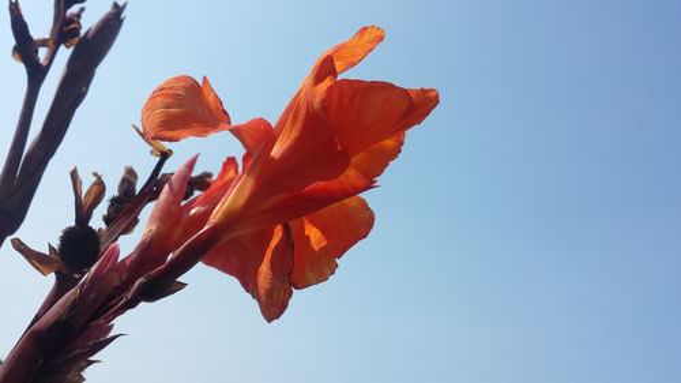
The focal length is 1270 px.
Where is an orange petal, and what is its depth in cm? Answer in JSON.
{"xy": [373, 111], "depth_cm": 53.1}
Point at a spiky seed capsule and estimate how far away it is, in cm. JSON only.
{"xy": [79, 248], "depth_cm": 52.3}
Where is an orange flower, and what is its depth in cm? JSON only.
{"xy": [305, 173], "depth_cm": 54.6}
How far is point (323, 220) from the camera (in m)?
0.601
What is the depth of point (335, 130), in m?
0.536
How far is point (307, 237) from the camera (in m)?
0.599
